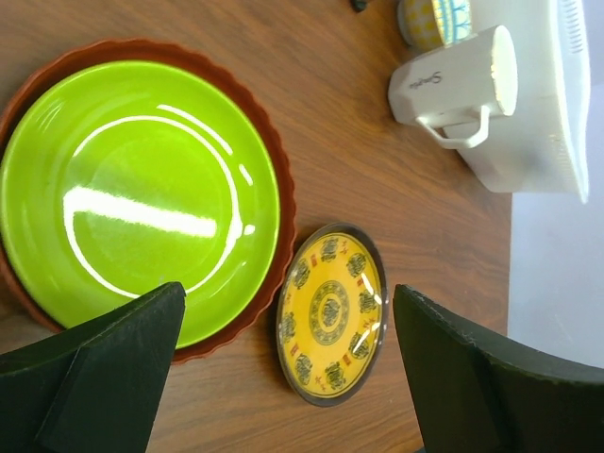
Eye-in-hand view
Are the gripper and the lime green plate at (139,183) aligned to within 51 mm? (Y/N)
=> N
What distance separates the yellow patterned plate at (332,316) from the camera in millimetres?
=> 321 mm
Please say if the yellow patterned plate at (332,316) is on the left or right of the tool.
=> Right
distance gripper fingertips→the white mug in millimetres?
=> 292 mm
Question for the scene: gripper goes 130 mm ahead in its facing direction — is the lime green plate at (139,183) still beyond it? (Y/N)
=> N
